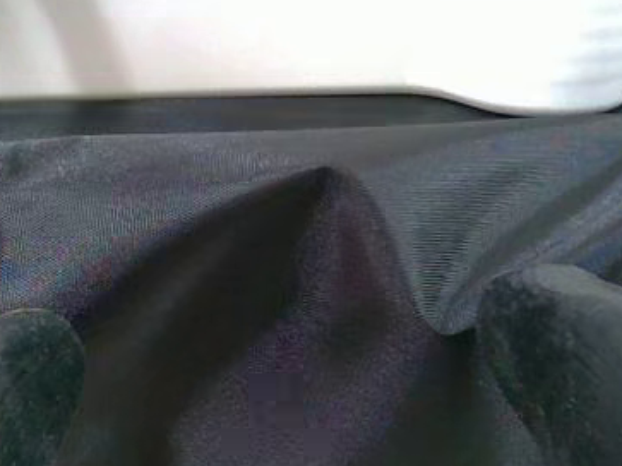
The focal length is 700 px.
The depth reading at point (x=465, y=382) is 12 centimetres.
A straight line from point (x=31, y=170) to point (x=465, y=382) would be 9 centimetres long.
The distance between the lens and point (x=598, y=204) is 13 centimetres.
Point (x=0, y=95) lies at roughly 17 centimetres from the camera.
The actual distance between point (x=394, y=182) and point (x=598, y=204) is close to 4 centimetres.
